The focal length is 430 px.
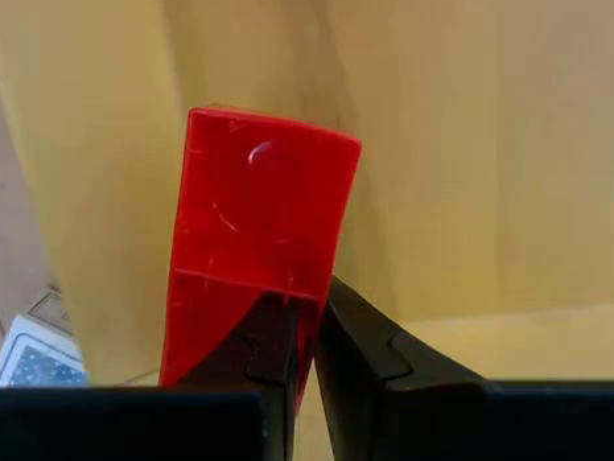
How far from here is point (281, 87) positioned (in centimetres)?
12.4

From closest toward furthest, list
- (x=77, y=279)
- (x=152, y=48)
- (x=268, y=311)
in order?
(x=268, y=311), (x=152, y=48), (x=77, y=279)

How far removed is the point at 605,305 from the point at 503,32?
94 millimetres

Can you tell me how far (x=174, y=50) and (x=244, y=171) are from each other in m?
0.060

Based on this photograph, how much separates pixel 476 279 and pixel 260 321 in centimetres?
9.2

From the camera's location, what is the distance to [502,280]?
0.145 metres

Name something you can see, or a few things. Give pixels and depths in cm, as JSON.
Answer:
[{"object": "red block", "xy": [260, 229], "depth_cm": 8.6}]

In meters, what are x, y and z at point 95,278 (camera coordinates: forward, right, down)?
(0.140, -0.072, 0.016)

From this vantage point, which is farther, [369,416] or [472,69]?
[472,69]

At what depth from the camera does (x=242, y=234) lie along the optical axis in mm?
86

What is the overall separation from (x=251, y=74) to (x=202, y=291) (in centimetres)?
6.7

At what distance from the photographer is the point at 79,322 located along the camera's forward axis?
140mm

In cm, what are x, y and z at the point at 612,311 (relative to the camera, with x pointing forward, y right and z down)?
(14.8, 9.9, 2.6)

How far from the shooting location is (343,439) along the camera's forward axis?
0.078 m

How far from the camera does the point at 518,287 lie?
0.146 meters

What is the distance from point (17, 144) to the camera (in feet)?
0.409

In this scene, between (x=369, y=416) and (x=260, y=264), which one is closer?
(x=369, y=416)

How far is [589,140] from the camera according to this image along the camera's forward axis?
13.1cm
